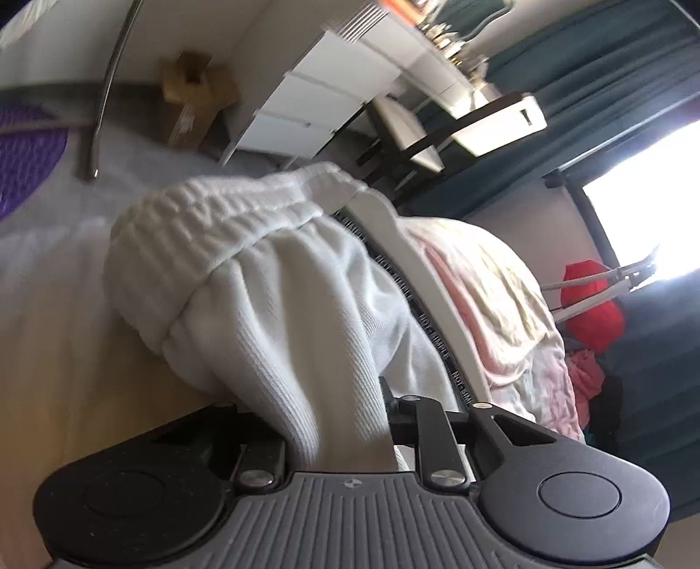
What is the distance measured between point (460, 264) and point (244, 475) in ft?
1.466

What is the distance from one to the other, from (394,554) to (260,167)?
136.2 centimetres

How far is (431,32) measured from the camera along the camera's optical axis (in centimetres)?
102.8

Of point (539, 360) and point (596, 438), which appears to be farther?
point (596, 438)

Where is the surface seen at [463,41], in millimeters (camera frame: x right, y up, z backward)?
(536, 1258, -1096)

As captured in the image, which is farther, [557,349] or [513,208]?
[513,208]

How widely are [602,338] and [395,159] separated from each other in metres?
1.192

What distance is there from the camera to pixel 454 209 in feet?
5.740

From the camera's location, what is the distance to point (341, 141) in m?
1.721

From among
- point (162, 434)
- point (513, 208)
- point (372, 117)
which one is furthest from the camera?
point (513, 208)

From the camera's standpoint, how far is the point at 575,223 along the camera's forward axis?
1.412 m

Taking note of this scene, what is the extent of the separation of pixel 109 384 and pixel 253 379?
4.15 inches

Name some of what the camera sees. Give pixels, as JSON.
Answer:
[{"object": "white garment", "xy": [271, 315]}]

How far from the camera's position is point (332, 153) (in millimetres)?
1613

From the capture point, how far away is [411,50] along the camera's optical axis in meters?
0.821

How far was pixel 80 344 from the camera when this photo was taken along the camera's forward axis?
120 mm

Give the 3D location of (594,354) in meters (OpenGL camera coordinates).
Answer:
(1.186, -0.237, -1.252)

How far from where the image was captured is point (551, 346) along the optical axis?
1.962 ft
